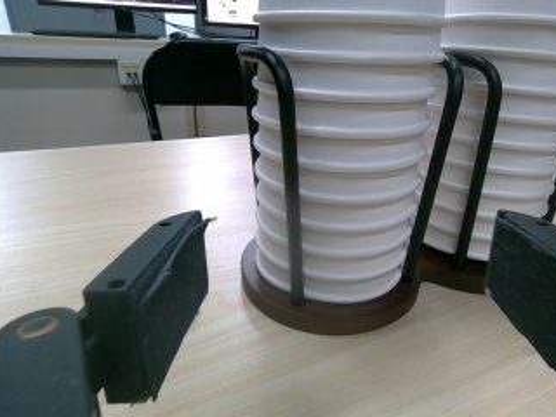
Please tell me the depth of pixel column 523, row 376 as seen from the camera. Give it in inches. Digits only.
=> 6.3
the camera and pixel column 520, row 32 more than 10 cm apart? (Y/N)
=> Y
